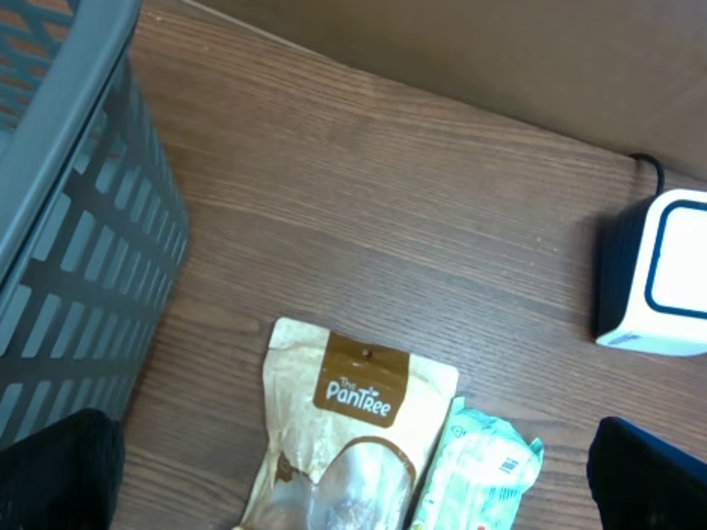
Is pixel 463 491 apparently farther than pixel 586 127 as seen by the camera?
No

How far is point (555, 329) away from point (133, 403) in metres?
0.353

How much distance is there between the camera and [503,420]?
39.5cm

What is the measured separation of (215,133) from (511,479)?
0.380 meters

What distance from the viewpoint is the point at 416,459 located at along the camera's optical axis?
0.374 metres

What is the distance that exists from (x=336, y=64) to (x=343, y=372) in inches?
11.29

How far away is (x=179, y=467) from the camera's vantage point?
379mm

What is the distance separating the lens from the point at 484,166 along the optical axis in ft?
1.476

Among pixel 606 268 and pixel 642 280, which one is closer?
pixel 642 280

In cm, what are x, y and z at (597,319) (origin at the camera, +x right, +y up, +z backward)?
(21.1, -4.7, -42.5)

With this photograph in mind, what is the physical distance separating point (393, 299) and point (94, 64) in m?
0.301

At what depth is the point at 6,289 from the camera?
0.497 feet

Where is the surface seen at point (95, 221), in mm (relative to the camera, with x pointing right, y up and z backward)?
(-119, 20, -224)

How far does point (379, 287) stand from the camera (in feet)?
1.377

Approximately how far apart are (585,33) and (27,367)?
40.1 cm

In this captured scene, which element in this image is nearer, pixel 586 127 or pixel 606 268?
pixel 606 268

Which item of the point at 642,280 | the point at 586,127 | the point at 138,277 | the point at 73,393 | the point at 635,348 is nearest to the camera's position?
the point at 73,393

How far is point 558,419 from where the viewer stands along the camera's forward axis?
0.405 m

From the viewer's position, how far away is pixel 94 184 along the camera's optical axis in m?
0.209

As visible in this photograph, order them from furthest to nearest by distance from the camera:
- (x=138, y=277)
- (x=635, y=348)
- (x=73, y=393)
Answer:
1. (x=635, y=348)
2. (x=138, y=277)
3. (x=73, y=393)

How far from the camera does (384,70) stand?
46.0 cm

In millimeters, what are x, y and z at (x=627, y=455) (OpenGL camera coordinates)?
(47, -33, -84)

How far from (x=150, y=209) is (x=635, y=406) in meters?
0.407
